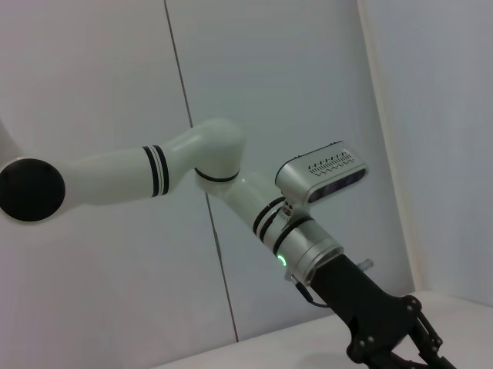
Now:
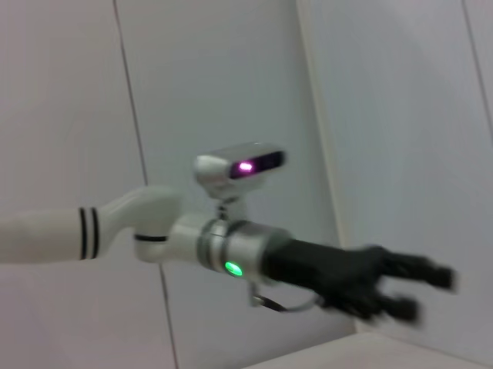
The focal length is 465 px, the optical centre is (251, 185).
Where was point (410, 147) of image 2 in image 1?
[478, 95]
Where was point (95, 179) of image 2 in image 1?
[148, 139]
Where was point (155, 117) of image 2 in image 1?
[204, 74]
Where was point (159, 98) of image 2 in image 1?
[208, 53]
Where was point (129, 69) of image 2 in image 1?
[176, 25]
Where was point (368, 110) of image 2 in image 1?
[431, 56]
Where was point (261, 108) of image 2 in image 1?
[313, 59]
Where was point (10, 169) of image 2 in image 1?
[66, 131]
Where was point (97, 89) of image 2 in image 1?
[145, 47]
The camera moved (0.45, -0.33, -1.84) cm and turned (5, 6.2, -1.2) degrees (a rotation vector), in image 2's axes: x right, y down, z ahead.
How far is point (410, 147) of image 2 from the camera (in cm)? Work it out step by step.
Same point in image 1: (478, 95)
Lens distortion: small
Without the rotation = (478, 95) rotated by (-5, -6.2, 1.2) degrees = (418, 144)
Disparity in x = 418 − 410 = 8 px, too small to triangulate
Estimated depth ≈ 73.0 cm
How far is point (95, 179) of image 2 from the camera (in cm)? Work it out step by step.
Same point in image 1: (148, 139)
Lens distortion: small
Without the rotation = (148, 139) rotated by (-5, -6.2, 1.2) degrees = (95, 176)
Disparity in y = 176 − 179 = -3 px, too small to triangulate
Estimated depth ≈ 78.1 cm
